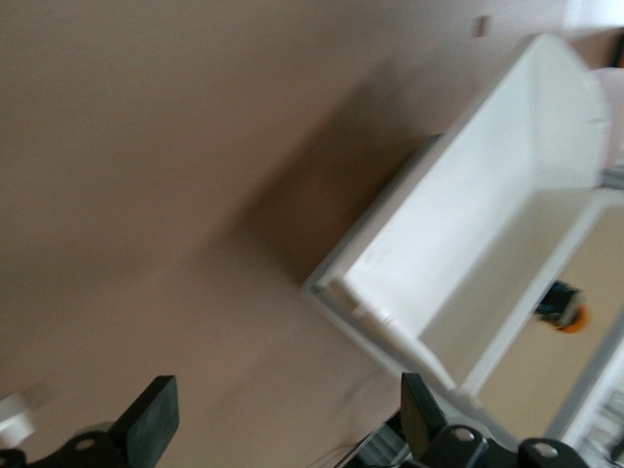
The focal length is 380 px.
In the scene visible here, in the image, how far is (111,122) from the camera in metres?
0.258

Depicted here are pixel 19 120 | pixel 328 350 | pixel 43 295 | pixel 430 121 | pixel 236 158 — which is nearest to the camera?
pixel 19 120

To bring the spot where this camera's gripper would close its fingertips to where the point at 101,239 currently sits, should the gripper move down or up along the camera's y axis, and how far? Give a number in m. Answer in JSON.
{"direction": "up", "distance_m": 0.061}

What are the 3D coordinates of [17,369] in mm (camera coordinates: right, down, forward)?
(-223, 98, 280)

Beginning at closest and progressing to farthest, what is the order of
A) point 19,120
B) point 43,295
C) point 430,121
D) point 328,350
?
1. point 19,120
2. point 43,295
3. point 430,121
4. point 328,350

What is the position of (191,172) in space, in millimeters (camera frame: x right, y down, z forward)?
(-102, -54, 310)

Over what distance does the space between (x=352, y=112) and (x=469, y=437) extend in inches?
14.00

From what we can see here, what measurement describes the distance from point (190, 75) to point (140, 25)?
0.044m

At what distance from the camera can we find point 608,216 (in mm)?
387

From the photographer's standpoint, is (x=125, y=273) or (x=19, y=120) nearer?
(x=19, y=120)

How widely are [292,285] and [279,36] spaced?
26.2 centimetres

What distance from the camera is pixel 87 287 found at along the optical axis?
11.45 inches

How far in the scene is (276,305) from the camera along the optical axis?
1.457 feet

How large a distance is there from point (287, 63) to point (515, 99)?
8.53 inches

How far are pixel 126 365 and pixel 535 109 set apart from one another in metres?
0.469

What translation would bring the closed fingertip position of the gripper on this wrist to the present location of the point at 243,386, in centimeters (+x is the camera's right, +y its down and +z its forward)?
(-7.8, 12.0, 29.9)

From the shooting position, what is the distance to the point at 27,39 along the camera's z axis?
215 millimetres

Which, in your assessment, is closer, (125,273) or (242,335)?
(125,273)

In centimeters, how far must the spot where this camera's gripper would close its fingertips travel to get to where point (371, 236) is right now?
16.3

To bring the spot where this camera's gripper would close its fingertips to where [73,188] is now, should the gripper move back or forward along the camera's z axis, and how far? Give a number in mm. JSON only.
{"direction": "forward", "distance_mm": 94}

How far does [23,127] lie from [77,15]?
7.5 centimetres

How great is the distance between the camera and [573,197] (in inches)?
15.82

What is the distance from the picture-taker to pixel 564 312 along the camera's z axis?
0.372 m

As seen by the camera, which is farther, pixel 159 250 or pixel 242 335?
pixel 242 335

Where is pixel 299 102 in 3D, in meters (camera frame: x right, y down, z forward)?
(-0.014, -0.127, 0.354)

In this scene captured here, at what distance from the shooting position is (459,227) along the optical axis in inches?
16.34

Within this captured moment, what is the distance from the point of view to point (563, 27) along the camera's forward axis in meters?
0.647
